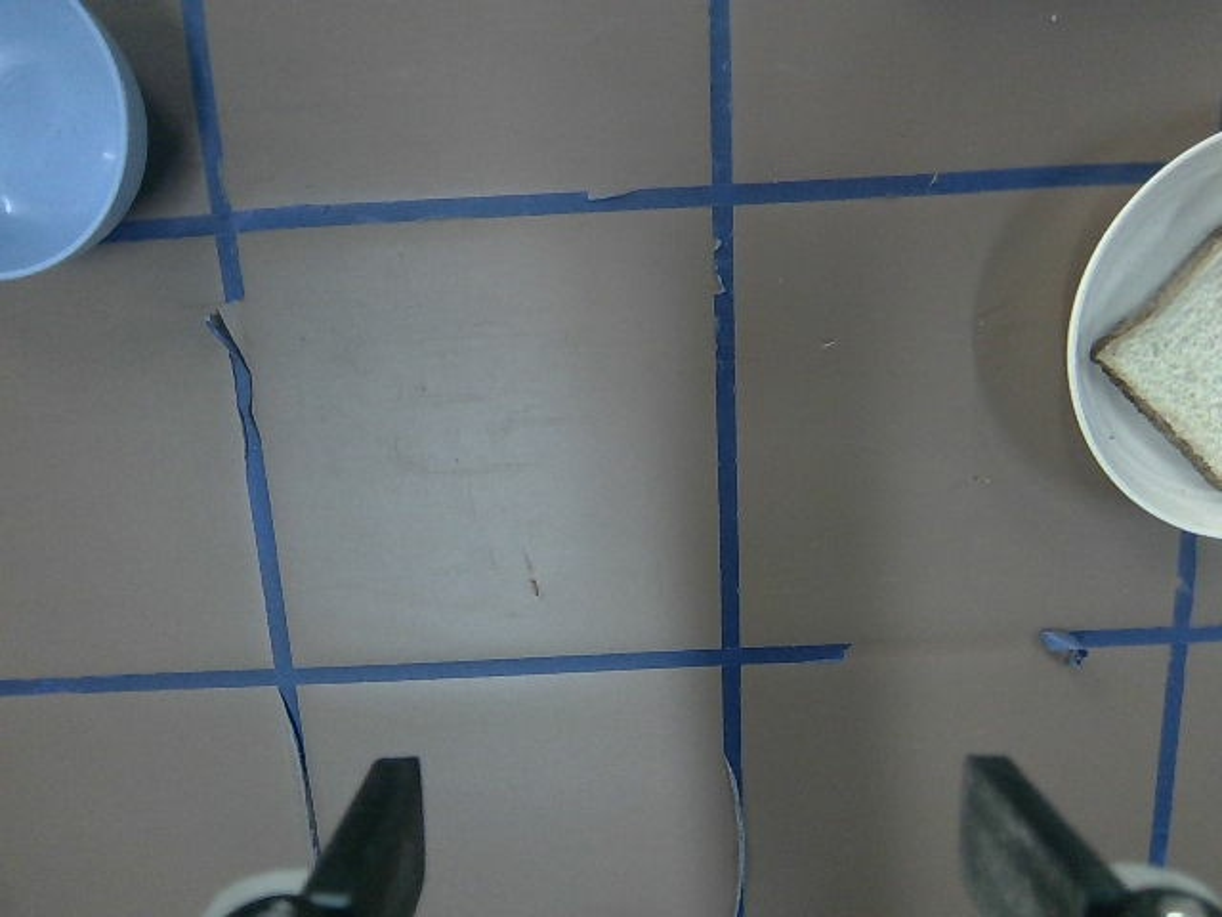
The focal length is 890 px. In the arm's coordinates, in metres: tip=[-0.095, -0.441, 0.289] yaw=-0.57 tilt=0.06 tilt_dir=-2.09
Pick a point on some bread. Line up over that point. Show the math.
Bread: pixel (1165, 354)
Spot straight below the gripper: (642, 473)
Error right in the image ≈ 0.248 m
Error up in the image ≈ 0.057 m
Image right, in the arm's axes = (cos(yaw), sin(yaw)) = (cos(-0.57), sin(-0.57)) = (0.842, -0.540)
Image up, in the arm's axes = (-sin(yaw), cos(yaw)) = (0.540, 0.842)
Move = error right × image right + error up × image up = 0.248 × (0.842, -0.540) + 0.057 × (0.540, 0.842) = (0.240, -0.086) m
New position = tip + move = (-0.095, -0.441) + (0.240, -0.086) = (0.145, -0.527) m
Length of the move = √(0.240² + (-0.086)²) = 0.255 m
Lined up already (within 0.02 m)? 0.255 ≥ 0.02, so no
